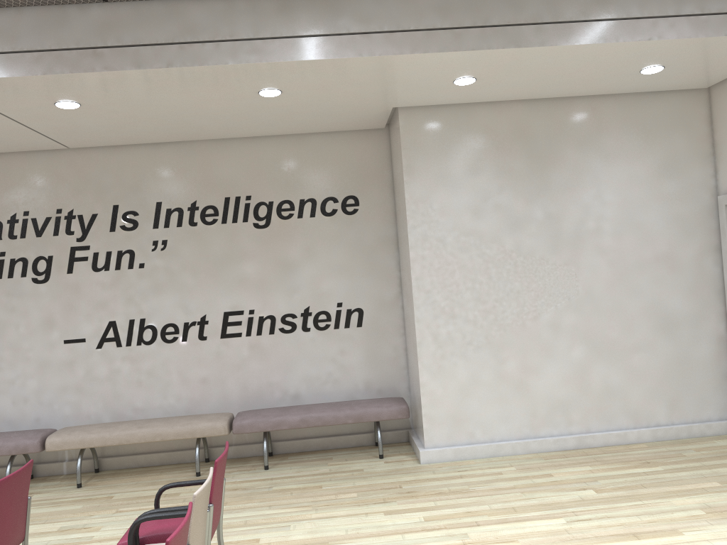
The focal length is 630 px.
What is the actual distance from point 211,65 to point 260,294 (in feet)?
9.68

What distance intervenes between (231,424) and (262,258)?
1.80 meters

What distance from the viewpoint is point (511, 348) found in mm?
6273

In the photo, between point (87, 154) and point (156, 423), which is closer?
point (156, 423)

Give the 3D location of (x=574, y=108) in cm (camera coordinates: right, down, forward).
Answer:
(212, -165, 633)

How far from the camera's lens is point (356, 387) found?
7.03 meters

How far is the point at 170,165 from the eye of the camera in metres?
6.92

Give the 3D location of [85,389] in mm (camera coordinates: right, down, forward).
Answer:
(-3023, 1264, 6847)

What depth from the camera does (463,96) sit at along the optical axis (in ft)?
19.6

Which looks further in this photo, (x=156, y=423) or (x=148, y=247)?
(x=148, y=247)

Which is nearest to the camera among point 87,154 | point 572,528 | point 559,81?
point 572,528

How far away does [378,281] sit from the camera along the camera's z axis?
7.05m

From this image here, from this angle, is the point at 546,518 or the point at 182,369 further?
the point at 182,369

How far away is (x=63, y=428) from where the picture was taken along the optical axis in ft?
21.6

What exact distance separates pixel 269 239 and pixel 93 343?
7.27 ft

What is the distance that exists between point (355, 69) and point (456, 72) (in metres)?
0.88

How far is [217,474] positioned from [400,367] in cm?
361

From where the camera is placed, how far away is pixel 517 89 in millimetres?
5847

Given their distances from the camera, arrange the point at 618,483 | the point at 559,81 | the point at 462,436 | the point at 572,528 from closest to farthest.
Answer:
the point at 572,528 < the point at 618,483 < the point at 559,81 < the point at 462,436

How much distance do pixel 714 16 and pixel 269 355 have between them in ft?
17.0

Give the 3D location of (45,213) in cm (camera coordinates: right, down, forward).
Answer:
(-346, -64, 683)

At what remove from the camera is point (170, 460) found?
6.84m

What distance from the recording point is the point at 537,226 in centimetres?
630
